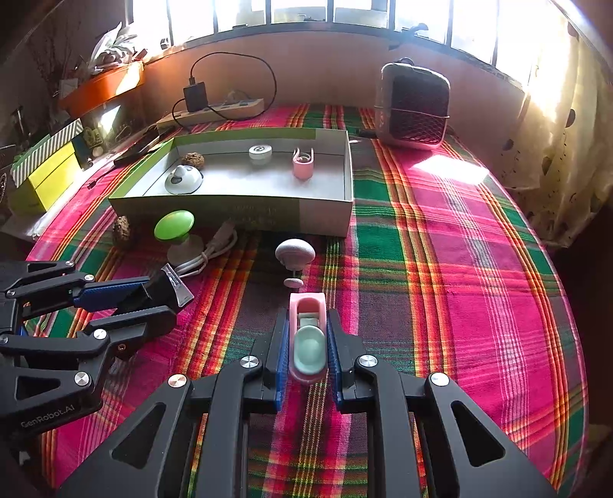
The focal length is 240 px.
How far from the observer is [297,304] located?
114 mm

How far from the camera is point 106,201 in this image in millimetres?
242

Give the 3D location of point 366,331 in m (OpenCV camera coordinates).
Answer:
(0.038, 0.046, 0.136)

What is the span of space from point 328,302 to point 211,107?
1.554ft

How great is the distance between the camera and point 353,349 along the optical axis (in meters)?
0.086

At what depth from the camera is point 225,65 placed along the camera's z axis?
41.4 cm

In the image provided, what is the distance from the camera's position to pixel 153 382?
109 millimetres

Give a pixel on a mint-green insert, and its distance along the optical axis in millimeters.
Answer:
(308, 337), 102 millimeters

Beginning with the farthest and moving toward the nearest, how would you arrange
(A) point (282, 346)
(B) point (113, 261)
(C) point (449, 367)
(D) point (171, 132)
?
(D) point (171, 132) → (B) point (113, 261) → (C) point (449, 367) → (A) point (282, 346)

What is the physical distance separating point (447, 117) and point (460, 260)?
0.802ft

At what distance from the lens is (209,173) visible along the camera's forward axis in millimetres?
254

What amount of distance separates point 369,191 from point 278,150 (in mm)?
130

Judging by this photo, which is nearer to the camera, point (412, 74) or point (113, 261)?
point (113, 261)

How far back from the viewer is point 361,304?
0.148 m

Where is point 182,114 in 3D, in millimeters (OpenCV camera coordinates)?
(-281, -326, 415)

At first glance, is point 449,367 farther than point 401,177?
No

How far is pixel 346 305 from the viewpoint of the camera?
148 millimetres

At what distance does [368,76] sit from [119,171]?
54.8 centimetres
